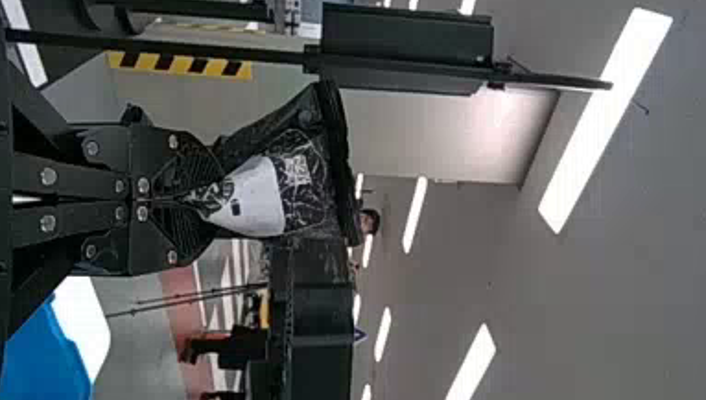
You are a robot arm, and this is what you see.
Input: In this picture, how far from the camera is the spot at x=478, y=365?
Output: 3.390 metres
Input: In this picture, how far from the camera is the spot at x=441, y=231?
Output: 4.492 metres
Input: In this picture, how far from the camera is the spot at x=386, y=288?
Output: 6.677 metres
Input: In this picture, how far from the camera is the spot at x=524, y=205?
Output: 2.889 metres
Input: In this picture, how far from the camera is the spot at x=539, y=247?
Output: 2.669 metres
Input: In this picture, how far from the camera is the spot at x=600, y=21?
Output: 2.216 metres
